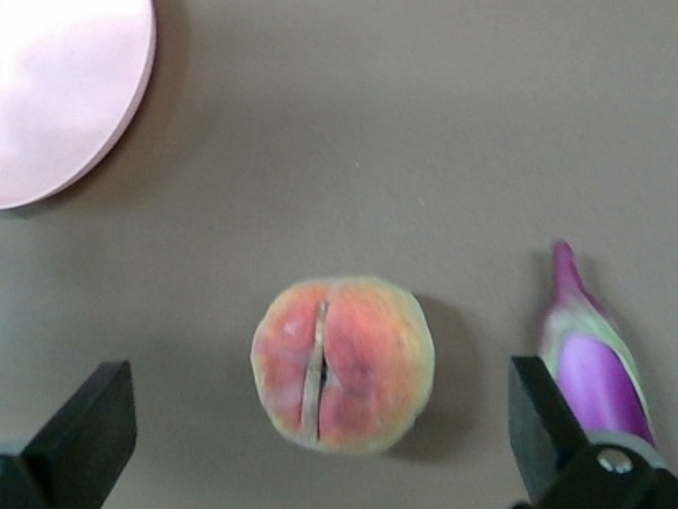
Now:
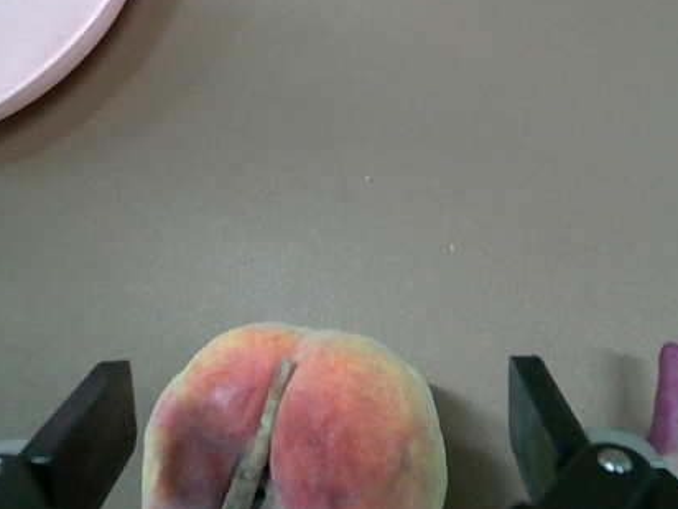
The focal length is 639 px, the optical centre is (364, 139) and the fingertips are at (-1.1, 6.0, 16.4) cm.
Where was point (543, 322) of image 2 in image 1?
[485, 239]
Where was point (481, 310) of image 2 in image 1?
[445, 239]
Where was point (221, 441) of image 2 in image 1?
[295, 353]
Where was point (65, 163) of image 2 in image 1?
[143, 192]
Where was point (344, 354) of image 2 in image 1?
[355, 291]
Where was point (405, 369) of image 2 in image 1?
[395, 291]
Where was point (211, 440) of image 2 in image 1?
[289, 353]
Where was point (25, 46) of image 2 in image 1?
[87, 110]
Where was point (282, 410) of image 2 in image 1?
[326, 329]
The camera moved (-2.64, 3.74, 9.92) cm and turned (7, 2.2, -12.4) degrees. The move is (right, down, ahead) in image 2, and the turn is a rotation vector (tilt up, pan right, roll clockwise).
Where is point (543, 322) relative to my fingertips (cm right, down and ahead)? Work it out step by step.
In image 1: (485, 239)
Lens distortion: small
Without the rotation = (485, 239) rotated by (-7, -2.2, 12.4) degrees = (430, 341)
Shift in x = 430 − 543 = -113 px
Pixels from centre = 430 − 364 = 66 px
Depth = (focal length × move right − pixels from centre × move ahead) / shift = (639 × (-2.64) − 66 × 9.92) / (-113) = (-1686.96 − 654.72) / (-113) = -2341.68 / (-113) = 20.7 cm
Right of the camera = (x − centre x) × depth / focal length = (543 − 364) × 20.7 / 639 = 5.8 cm
Down from the camera = (y − centre y) × depth / focal length = (322 − 139) × 20.7 / 639 = 5.9 cm
Offset = (right, down, depth) − fingertips = (5.8, 5.9, 20.7) − (-1.1, 6.0, 16.4) = (6.9, -0.1, 4.3) cm
Would closing now pinch that exact spot? no
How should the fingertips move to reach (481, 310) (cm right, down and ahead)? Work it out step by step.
In image 1: (445, 239)
Lens distortion: small
Without the rotation = (445, 239) rotated by (-7, -2.2, 12.4) degrees = (390, 333)
Shift in x = 390 − 481 = -91 px
Pixels from centre = 390 − 364 = 26 px
Depth = (focal length × move right − pixels from centre × move ahead) / shift = (639 × (-2.64) − 26 × 9.92) / (-91) = (-1686.96 − 257.92) / (-91) = -1944.88 / (-91) = 21.4 cm
Right of the camera = (x − centre x) × depth / focal length = (481 − 364) × 21.4 / 639 = 3.9 cm
Down from the camera = (y − centre y) × depth / focal length = (310 − 139) × 21.4 / 639 = 5.7 cm
Offset = (right, down, depth) − fingertips = (3.9, 5.7, 21.4) − (-1.1, 6.0, 16.4) = (5.0, -0.3, 5.0) cm
Would closing now pinch that exact spot? no
